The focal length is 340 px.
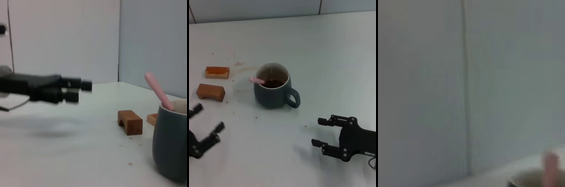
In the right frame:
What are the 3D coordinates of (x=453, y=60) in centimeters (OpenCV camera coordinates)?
(-3.3, -6.3, 64.6)

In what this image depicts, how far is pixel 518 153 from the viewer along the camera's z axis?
779 mm

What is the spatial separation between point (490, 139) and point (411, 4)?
0.314m

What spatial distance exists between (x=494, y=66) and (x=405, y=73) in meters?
0.217

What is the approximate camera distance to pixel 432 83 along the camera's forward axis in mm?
613

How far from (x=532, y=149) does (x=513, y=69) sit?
203 millimetres

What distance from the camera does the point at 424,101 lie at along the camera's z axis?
601 millimetres

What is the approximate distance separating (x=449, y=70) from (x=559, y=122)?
0.389 meters

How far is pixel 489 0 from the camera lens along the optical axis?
712mm

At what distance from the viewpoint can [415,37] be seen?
58.8cm

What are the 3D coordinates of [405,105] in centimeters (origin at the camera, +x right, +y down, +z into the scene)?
(-11.1, 2.0, 57.8)

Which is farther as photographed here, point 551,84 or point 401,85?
point 551,84

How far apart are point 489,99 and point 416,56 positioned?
0.194m

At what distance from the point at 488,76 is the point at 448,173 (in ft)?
0.702

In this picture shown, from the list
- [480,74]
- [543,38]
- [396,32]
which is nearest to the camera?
[396,32]

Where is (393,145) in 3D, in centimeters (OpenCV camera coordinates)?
(-12.8, 8.5, 56.4)

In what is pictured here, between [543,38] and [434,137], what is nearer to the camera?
[434,137]

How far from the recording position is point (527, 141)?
0.803 m

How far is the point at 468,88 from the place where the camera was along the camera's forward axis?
26.47 inches

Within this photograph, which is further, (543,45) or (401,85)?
(543,45)

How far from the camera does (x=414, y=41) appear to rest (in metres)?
0.588

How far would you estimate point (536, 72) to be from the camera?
0.823 m

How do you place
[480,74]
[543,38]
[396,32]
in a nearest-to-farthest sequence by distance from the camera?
[396,32]
[480,74]
[543,38]
